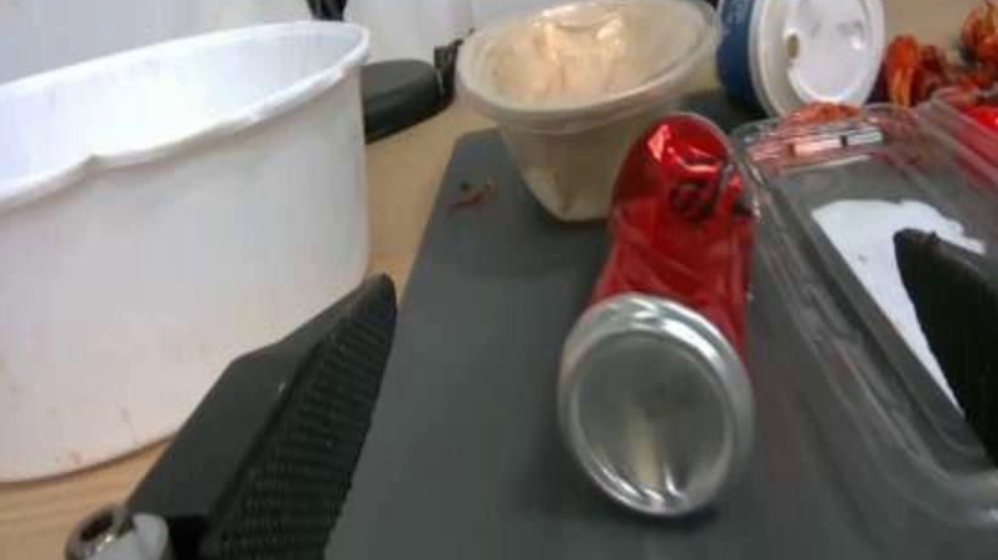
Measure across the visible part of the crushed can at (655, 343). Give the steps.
Actual size ≈ 13.3 cm
Opposite edges: (655, 516), (657, 123)
Size in pixels = √((657 - 655)² + (516 - 123)²) = 393 px
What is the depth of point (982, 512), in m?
0.146
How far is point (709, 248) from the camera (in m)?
0.204
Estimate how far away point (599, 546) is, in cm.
17.3
